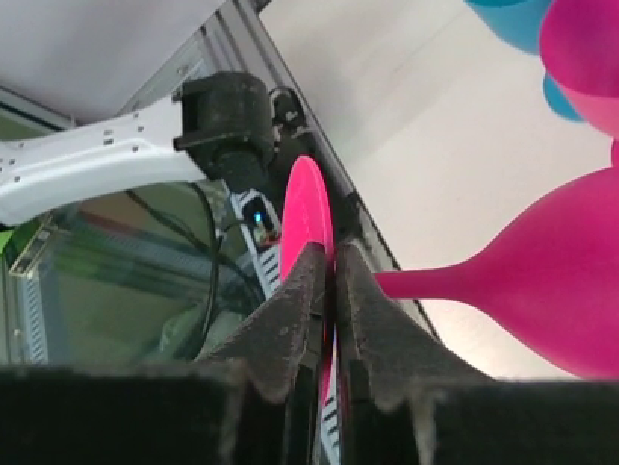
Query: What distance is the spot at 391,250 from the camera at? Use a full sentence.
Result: The distance between the lens and the spot at 391,250 is 0.509 m.
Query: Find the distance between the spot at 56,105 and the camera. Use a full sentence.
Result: The spot at 56,105 appears at a camera distance of 0.803 m.
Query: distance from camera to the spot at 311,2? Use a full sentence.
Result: From the lens, the spot at 311,2 is about 0.662 m away.
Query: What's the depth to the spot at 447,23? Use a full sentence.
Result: The spot at 447,23 sits 0.537 m from the camera.
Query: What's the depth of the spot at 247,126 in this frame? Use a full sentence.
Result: Relative to the camera, the spot at 247,126 sits at a depth of 0.468 m.
